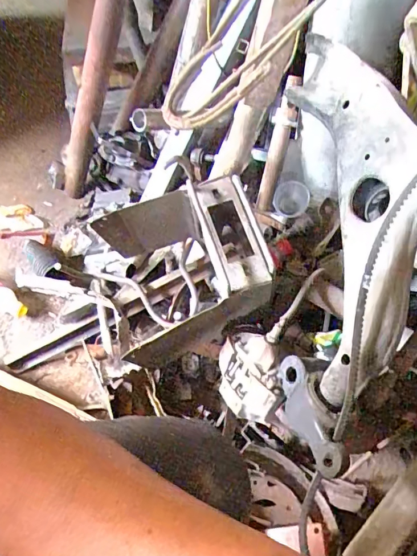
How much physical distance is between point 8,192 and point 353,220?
3.572 feet

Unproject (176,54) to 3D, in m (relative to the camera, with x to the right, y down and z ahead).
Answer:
(-0.070, -0.484, 0.939)

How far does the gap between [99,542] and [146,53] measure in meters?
1.105

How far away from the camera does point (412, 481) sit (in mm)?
590

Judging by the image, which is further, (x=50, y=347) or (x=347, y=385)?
(x=50, y=347)

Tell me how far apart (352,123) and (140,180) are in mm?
702

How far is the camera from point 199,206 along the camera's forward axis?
70.0cm

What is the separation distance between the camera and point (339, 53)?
1.980ft

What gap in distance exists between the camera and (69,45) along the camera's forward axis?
1.188m

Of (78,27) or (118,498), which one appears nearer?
(118,498)

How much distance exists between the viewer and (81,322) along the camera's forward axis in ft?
2.930

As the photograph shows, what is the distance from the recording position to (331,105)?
587 millimetres

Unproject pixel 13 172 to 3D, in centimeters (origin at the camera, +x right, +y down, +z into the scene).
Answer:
(-58.8, -31.8, 130.7)

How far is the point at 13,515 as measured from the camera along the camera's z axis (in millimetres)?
260

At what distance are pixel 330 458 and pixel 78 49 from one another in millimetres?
1164

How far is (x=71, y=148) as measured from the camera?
120.9cm

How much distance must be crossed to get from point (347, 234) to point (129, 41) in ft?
2.948

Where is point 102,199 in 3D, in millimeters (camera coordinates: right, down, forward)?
(-286, -212, 1172)

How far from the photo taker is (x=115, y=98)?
127.2 centimetres

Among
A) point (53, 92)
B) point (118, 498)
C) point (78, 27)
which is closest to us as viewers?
point (118, 498)

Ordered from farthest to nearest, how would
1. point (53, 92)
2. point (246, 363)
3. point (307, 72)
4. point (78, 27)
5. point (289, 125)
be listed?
point (53, 92)
point (78, 27)
point (289, 125)
point (307, 72)
point (246, 363)

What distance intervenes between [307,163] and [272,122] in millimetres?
116
